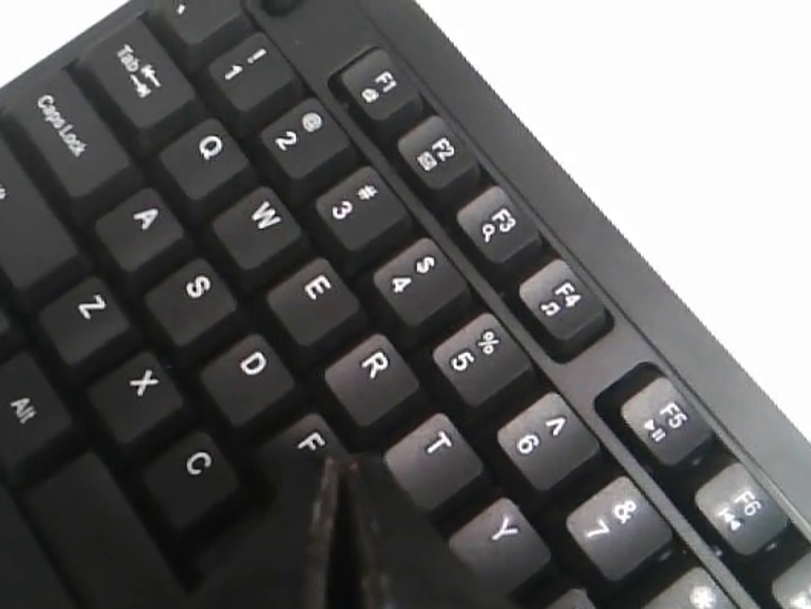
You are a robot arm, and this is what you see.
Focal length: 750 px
[INFO] Image up/down needed from the tool axis for the keyboard seen at (232, 241): up
[INFO] tool tip to the keyboard seen at (232, 241) along axis (mm): 47
[INFO] L/R of the keyboard seen at (232, 241) w.r.t. gripper: left
